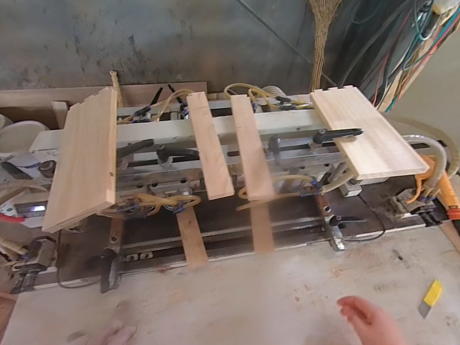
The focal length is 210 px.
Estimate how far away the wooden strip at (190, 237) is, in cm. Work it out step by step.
Edge pixels: (184, 210), (200, 266)
Real size ≈ 14.1 cm
Size in the image = √((200 − 184)² + (266 − 210)²) = 58 px
Depth = focal length × real size ÷ size in the image = 210 × 14.1 ÷ 58 = 51.1 cm
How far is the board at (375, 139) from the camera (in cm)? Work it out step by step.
Edge pixels: (317, 90), (396, 176)
Real size ≈ 26.2 cm
Size in the image = √((396 − 317)² + (176 − 90)²) = 117 px
Depth = focal length × real size ÷ size in the image = 210 × 26.2 ÷ 117 = 47.0 cm
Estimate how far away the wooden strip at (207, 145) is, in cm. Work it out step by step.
Edge pixels: (197, 92), (222, 198)
Real size ≈ 23.2 cm
Size in the image = √((222 − 197)² + (198 − 92)²) = 109 px
Depth = focal length × real size ÷ size in the image = 210 × 23.2 ÷ 109 = 44.7 cm
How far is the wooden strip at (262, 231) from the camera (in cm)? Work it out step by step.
Edge pixels: (258, 204), (265, 253)
Real size ≈ 12.5 cm
Size in the image = √((265 − 258)² + (253 − 204)²) = 49 px
Depth = focal length × real size ÷ size in the image = 210 × 12.5 ÷ 49 = 53.6 cm
